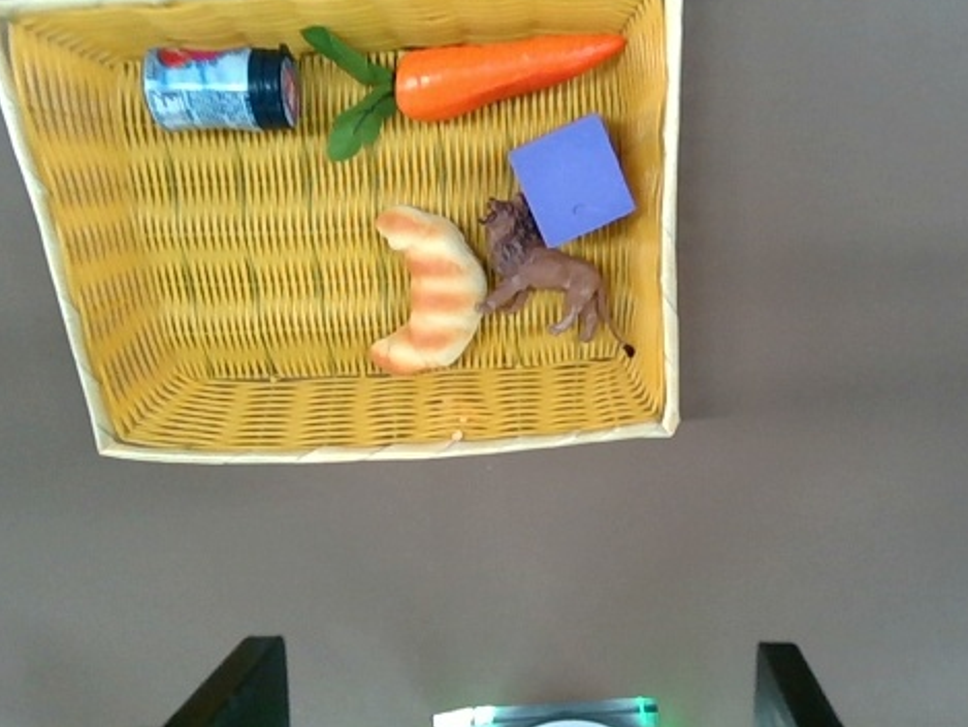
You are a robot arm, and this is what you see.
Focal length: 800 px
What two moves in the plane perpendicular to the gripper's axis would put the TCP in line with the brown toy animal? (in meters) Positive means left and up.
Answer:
(0.020, 0.083)
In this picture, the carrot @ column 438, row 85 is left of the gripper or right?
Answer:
left
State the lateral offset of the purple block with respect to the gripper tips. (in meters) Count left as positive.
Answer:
-0.007
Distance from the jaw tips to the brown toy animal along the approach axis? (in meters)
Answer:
0.368
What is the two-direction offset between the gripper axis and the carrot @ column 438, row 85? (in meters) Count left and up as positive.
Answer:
(0.072, 0.191)
